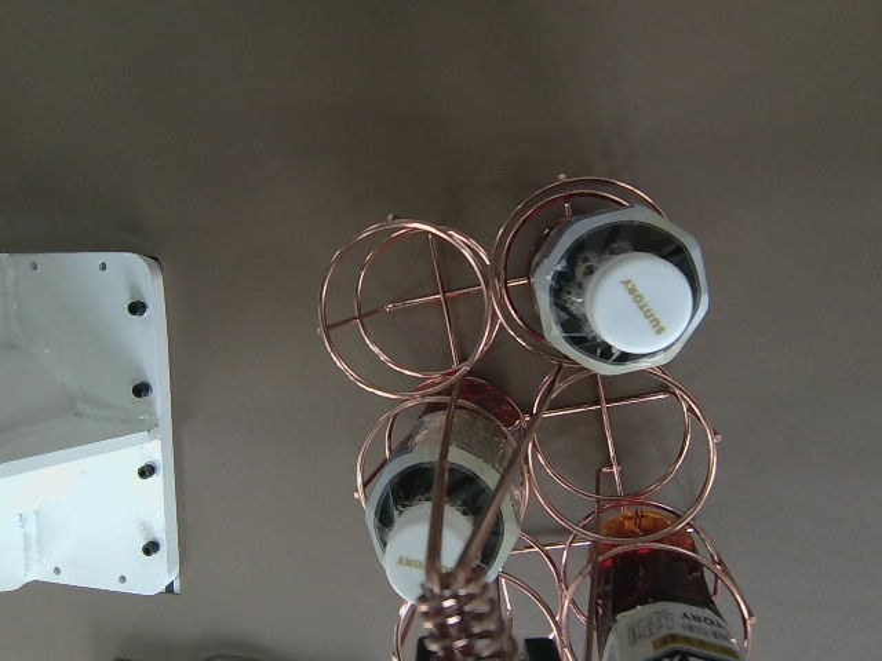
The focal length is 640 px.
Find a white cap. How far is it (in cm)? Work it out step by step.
Pixel: (638, 295)
Edges: (600, 264), (675, 339)
Size in pixels = sqrt((675 - 600)^2 + (339 - 264)^2) = 106 px
Actual size: about 3.4 cm
Distance from the camera = focal length * actual size / size in pixels = 640 * 3.4 / 106 = 20.5 cm
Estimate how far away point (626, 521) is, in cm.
38.1
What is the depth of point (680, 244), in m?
0.224
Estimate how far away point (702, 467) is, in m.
0.404
